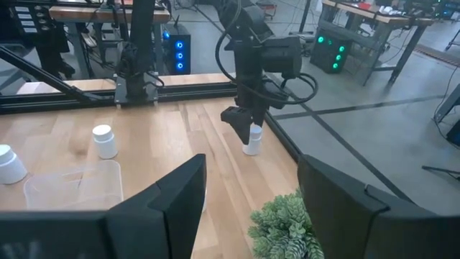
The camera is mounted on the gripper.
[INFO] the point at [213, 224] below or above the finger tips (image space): below
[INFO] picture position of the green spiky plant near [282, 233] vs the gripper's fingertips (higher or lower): lower
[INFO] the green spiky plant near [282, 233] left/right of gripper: right
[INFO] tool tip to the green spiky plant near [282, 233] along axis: 0.145 meters
